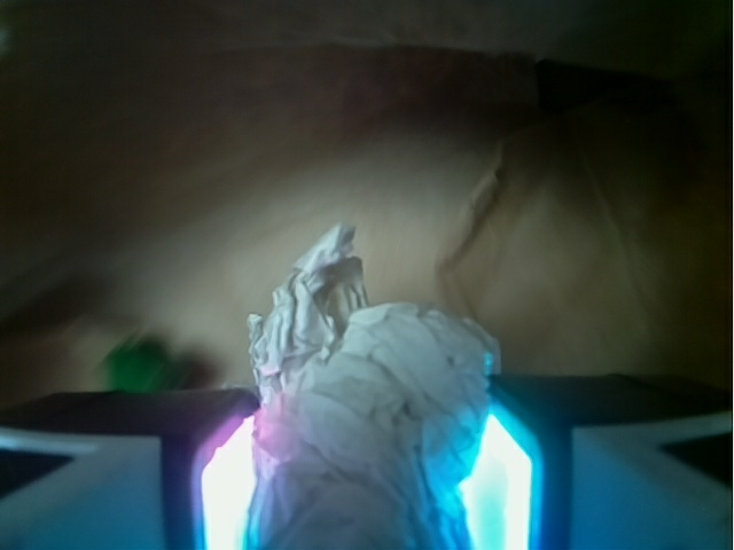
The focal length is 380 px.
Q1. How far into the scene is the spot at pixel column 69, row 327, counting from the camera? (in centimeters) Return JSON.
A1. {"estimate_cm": 13.7}

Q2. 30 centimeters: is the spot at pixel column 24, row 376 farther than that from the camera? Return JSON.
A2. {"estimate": false}

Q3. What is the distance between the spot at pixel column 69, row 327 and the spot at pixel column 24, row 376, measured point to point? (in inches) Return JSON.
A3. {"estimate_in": 1.3}

